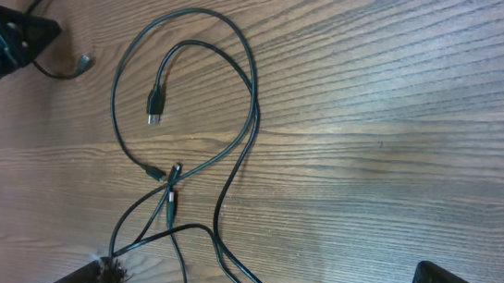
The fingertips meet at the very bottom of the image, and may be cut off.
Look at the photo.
What lateral offset do the fingertips have to make up to be aligned with the small plug located at x=155, y=104? Roughly is fine. left: 5 inches
